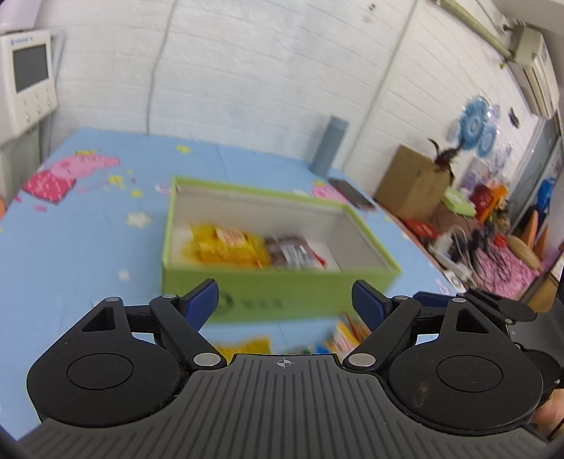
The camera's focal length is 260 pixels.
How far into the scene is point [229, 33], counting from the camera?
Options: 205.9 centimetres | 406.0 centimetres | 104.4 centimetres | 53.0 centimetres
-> 53.0 centimetres
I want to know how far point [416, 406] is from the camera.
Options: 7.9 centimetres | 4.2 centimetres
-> 4.2 centimetres
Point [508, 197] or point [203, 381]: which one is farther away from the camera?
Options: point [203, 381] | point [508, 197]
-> point [508, 197]
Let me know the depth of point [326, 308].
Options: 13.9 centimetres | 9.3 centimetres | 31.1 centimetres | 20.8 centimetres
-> 31.1 centimetres
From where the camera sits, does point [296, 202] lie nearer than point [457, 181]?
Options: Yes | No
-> Yes
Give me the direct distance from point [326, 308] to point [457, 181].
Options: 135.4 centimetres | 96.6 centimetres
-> 135.4 centimetres
